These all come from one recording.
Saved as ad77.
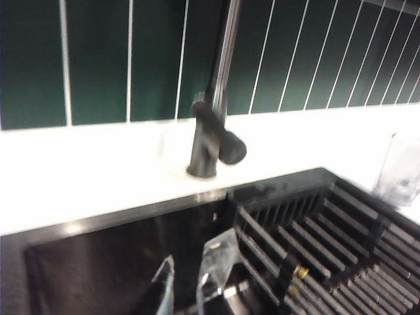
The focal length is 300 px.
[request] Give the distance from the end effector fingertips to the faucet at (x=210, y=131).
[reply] 0.257 m.
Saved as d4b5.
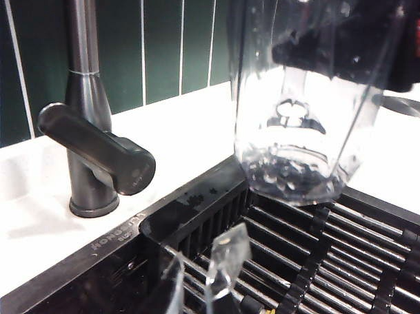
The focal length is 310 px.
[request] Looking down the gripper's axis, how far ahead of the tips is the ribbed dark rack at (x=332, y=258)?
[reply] 0.214 m.
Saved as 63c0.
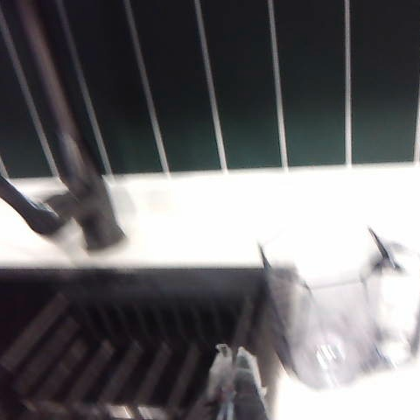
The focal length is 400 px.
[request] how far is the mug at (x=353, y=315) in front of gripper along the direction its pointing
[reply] 0.176 m.
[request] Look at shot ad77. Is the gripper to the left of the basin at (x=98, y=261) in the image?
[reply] No.
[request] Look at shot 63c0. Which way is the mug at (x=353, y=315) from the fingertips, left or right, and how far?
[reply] Right 0.074 m.
